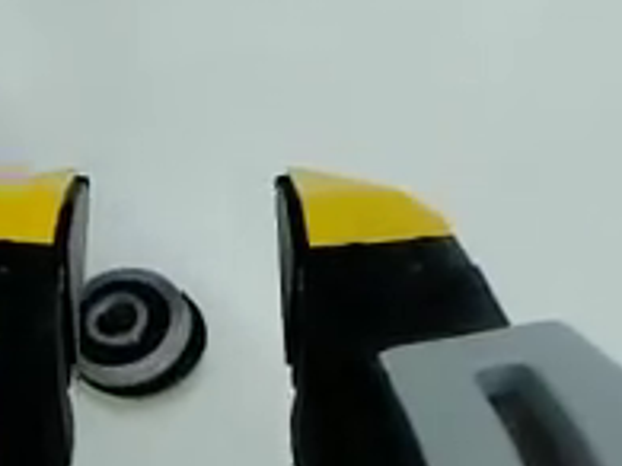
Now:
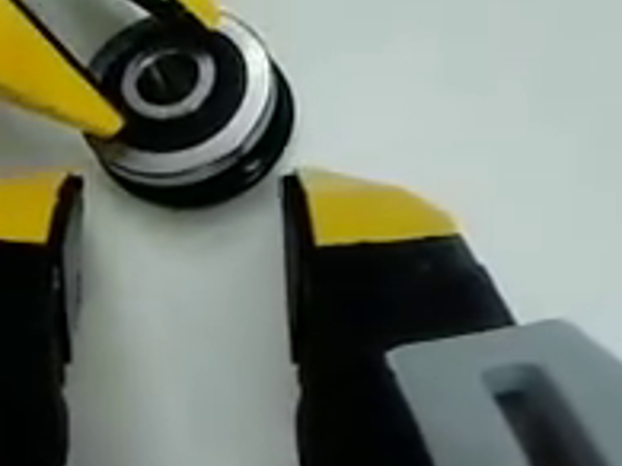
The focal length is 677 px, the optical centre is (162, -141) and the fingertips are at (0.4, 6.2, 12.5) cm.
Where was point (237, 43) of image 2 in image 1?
[163, 287]
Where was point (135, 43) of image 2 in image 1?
[91, 295]
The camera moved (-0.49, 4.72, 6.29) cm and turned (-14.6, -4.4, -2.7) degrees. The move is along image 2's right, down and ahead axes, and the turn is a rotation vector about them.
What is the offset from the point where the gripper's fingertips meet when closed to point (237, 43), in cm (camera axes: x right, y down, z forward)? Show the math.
Match in image 1: (163, 287)
Lens distortion: too large to triangulate
Estimated depth ≈ 13.1 cm
Right of the camera = (x - centre x) × depth / focal length = (237 - 162) × 13.1 / 677 = 1.5 cm
Down from the camera = (y - centre y) × depth / focal length = (43 - (-141)) × 13.1 / 677 = 3.6 cm
From the fingertips = (right, down, depth) - fingertips = (1.5, 3.6, 13.1) - (0.4, 6.2, 12.5) = (1.1, -2.6, 0.6) cm
Between the fingers? no
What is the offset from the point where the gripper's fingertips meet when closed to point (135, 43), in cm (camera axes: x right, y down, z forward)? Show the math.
Match in image 1: (91, 295)
Lens distortion: too large to triangulate
Estimated depth ≈ 13.7 cm
Right of the camera = (x - centre x) × depth / focal length = (135 - 162) × 13.7 / 677 = -0.5 cm
Down from the camera = (y - centre y) × depth / focal length = (43 - (-141)) × 13.7 / 677 = 3.7 cm
From the fingertips = (right, down, depth) - fingertips = (-0.5, 3.7, 13.7) - (0.4, 6.2, 12.5) = (-0.9, -2.5, 1.2) cm
Between the fingers? no
